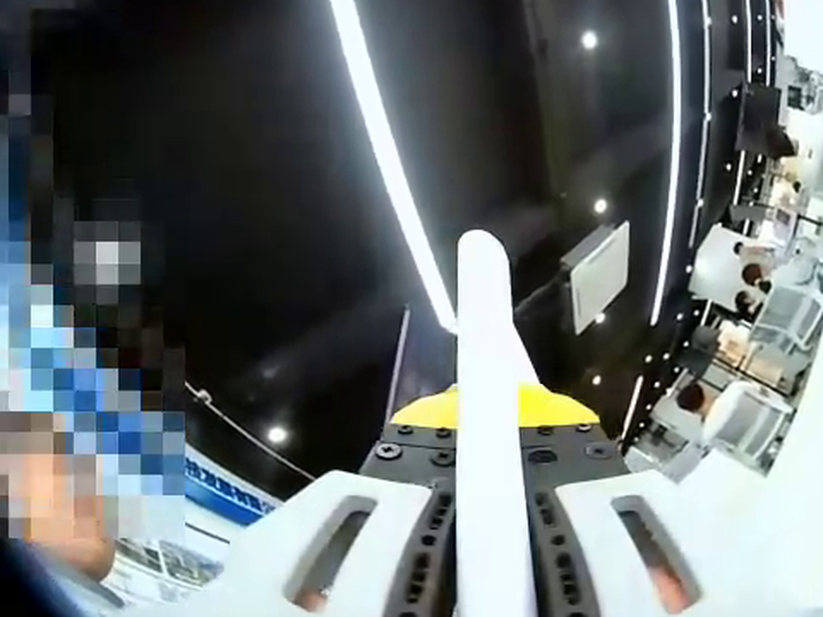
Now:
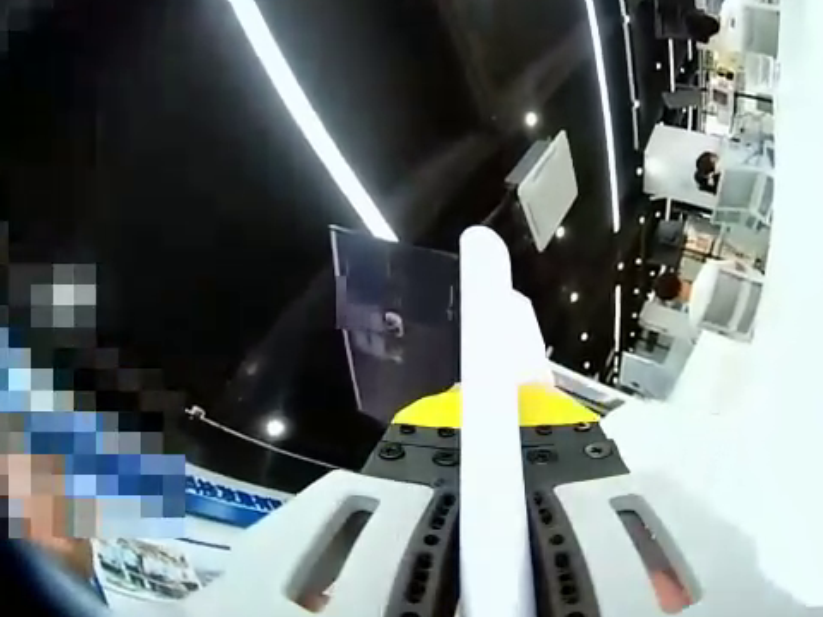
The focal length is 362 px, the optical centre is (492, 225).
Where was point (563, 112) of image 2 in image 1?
[631, 203]
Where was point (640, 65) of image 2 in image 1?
[711, 165]
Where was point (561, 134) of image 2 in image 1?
[624, 225]
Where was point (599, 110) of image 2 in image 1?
[664, 200]
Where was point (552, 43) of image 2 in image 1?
[634, 127]
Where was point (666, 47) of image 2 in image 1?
[739, 153]
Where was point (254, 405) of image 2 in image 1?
[261, 407]
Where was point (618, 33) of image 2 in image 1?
[697, 126]
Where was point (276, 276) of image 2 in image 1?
[318, 296]
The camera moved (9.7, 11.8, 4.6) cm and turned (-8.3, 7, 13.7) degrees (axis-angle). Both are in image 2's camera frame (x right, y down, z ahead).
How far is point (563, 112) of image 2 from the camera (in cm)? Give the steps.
Same point in image 1: (631, 203)
Lens distortion: too large to triangulate
Depth by eye ≈ 380.8 cm
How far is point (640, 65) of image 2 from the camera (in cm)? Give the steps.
Same point in image 1: (711, 165)
Lens distortion: too large to triangulate
Depth by eye ≈ 507.1 cm
